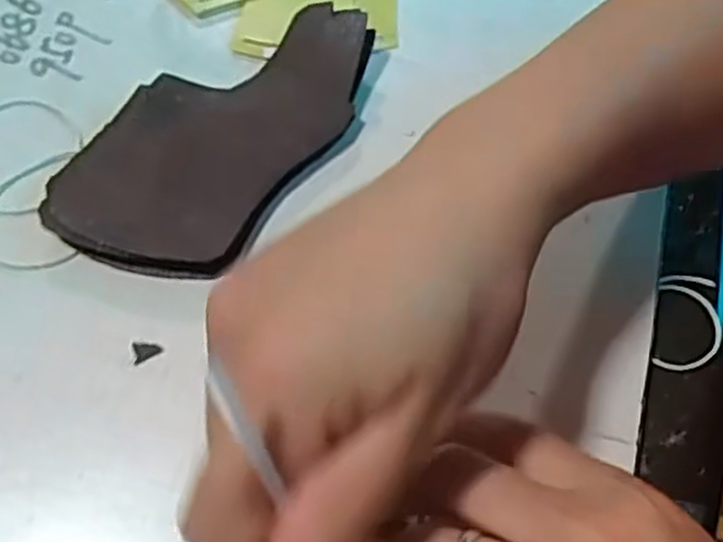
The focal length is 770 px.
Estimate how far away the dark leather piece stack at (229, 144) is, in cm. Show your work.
Edge pixels: (345, 10), (102, 263)
Real size ≈ 14.7 cm
Apparent size = sqrt((345 - 102)^2 + (263 - 10)^2) = 351 px
Depth = focal length * real size / apparent size = 770 * 14.7 / 351 = 32.2 cm
